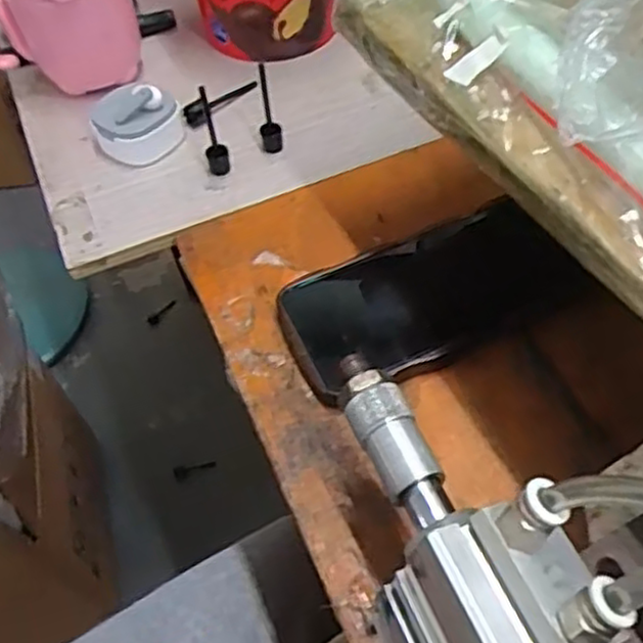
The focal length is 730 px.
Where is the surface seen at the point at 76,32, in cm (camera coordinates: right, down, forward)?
(-16.7, -19.8, 49.5)

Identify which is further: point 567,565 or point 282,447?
point 282,447

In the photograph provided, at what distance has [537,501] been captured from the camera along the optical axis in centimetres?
21.2

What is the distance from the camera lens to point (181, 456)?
3.810 ft

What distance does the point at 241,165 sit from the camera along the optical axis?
482 millimetres

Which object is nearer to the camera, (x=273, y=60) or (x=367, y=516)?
(x=367, y=516)

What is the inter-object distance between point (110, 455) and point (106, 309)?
0.299 metres

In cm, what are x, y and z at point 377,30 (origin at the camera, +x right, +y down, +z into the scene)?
(2.5, -13.1, 32.0)

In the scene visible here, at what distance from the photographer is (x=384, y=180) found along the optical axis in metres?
0.461

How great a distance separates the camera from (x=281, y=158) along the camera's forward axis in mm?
484

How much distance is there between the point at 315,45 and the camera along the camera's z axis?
548 millimetres

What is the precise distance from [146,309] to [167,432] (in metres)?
0.263

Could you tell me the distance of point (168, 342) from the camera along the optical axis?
1.295 meters

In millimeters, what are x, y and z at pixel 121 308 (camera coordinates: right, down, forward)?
(-365, -26, 1347)

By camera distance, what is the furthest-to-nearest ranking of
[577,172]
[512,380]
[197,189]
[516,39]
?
1. [197,189]
2. [512,380]
3. [516,39]
4. [577,172]

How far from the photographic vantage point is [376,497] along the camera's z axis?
0.328 meters

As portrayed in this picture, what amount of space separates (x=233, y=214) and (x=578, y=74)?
0.907 feet

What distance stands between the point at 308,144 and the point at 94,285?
3.158 ft

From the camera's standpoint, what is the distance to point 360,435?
0.275m

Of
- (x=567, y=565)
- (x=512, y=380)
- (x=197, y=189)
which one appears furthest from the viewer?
(x=197, y=189)

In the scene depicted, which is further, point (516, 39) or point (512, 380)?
point (512, 380)

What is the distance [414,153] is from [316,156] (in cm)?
6.5

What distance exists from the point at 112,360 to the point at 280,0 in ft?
2.926
